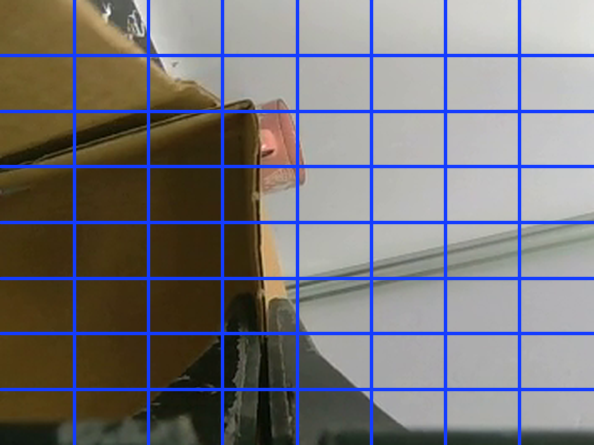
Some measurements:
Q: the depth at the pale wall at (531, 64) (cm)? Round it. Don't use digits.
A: seventy-two centimetres
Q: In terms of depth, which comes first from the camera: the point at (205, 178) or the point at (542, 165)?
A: the point at (205, 178)
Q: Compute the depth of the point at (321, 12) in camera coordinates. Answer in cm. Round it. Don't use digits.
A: sixty-eight centimetres
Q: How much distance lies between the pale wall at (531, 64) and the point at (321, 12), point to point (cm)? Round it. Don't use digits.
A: twenty-four centimetres
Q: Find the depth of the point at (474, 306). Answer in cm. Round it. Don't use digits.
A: eighty-three centimetres
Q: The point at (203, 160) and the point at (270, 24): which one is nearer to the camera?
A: the point at (203, 160)
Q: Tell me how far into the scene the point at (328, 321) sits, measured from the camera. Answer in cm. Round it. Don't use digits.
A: eighty-seven centimetres
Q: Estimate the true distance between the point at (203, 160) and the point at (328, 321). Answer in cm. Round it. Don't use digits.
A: seventy-three centimetres
